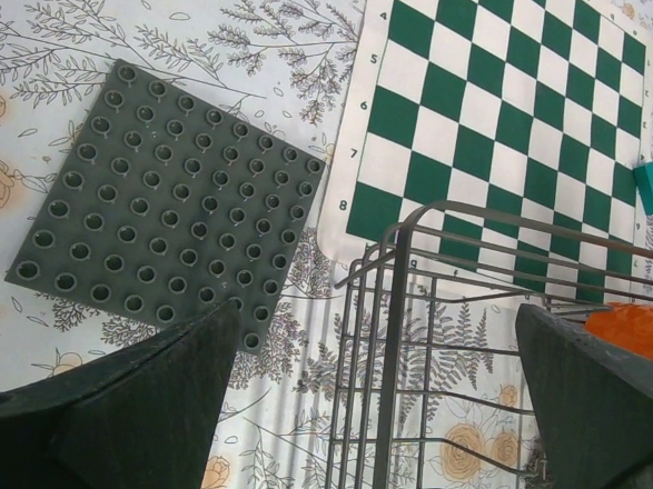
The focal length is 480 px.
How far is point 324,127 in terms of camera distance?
32.1 cm

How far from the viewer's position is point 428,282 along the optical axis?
0.337m

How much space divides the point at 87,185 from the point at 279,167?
102 millimetres

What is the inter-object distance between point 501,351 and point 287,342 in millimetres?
170

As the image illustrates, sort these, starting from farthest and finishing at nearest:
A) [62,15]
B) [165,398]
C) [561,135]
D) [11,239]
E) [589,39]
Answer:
[589,39]
[561,135]
[62,15]
[11,239]
[165,398]

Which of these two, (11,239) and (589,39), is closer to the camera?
(11,239)

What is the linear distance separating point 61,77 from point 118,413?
0.236m

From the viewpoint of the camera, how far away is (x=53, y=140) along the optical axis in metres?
0.261

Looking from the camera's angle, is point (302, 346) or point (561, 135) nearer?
point (302, 346)

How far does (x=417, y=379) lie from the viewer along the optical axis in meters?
0.324

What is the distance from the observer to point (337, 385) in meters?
0.299

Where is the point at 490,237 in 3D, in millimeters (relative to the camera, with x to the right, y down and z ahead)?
(128, -6, 362)

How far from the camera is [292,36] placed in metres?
0.320

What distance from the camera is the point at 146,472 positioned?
96 mm

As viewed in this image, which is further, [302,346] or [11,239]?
[302,346]

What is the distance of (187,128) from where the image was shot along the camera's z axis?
0.279m

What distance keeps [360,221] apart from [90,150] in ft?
0.522

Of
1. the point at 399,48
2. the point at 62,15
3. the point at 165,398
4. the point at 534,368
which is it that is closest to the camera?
the point at 165,398

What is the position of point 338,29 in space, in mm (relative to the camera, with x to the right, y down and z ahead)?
(9, -149, 334)

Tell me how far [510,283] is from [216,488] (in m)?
0.250

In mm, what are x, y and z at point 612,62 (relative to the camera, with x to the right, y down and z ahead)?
(287, -183, 450)

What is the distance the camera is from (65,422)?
2.88 inches

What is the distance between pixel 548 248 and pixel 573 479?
32.0 centimetres
